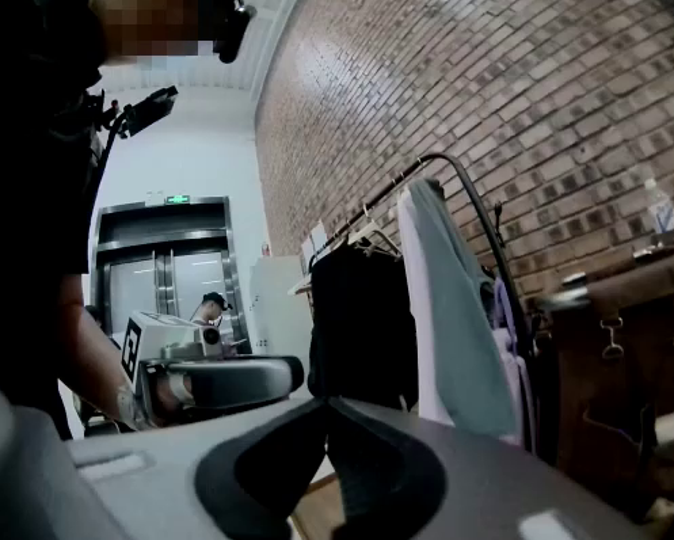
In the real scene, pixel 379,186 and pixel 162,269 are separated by two hundred sixty-nine centimetres, point to point.
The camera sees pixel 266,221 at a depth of two hundred eighty-nine centimetres.
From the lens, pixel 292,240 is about two hundred thirteen centimetres away.
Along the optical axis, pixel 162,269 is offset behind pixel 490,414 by one hundred ninety centimetres.
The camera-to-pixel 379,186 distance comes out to one hundred five centimetres.
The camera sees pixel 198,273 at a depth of two hundred thirty-seven centimetres.
